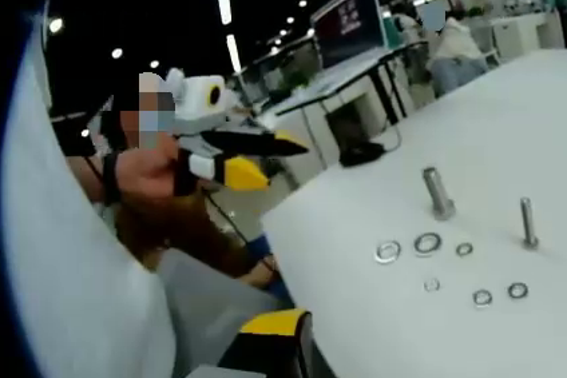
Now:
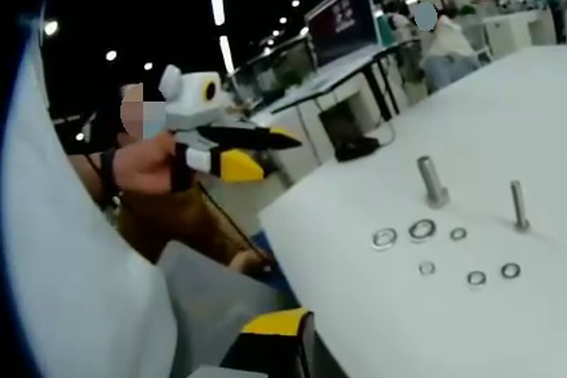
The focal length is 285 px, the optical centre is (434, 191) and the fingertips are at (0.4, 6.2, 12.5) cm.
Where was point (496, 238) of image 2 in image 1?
[503, 255]
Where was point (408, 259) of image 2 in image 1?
[412, 274]
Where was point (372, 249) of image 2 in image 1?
[375, 261]
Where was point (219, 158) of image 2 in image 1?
[223, 165]
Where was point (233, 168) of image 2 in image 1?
[237, 176]
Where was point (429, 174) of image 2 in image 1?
[435, 186]
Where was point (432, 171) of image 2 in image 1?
[438, 183]
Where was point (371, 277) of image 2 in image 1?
[373, 290]
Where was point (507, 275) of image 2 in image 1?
[514, 295]
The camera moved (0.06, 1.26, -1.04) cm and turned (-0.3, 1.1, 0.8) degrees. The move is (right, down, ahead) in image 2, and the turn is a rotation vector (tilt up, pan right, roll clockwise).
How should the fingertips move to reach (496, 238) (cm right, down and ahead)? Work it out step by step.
Same point in image 1: (503, 255)
Lens distortion: too large to triangulate
Depth by eye ≈ 30.0 cm
Right of the camera ≈ 6.7 cm
Down from the camera ≈ 5.1 cm
Offset = (right, down, depth) − fingertips = (6.7, 5.1, 30.0) − (0.4, 6.2, 12.5) = (6.3, -1.1, 17.5) cm
Is that point where the fingertips would close? no
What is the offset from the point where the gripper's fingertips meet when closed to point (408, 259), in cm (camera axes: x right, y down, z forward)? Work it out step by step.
Same point in image 1: (412, 274)
Lens distortion: too large to triangulate
Depth by eye ≈ 31.6 cm
Right of the camera ≈ -3.0 cm
Down from the camera ≈ 7.8 cm
Offset = (right, down, depth) − fingertips = (-3.0, 7.8, 31.6) − (0.4, 6.2, 12.5) = (-3.4, 1.6, 19.1) cm
Is that point where the fingertips would close? no
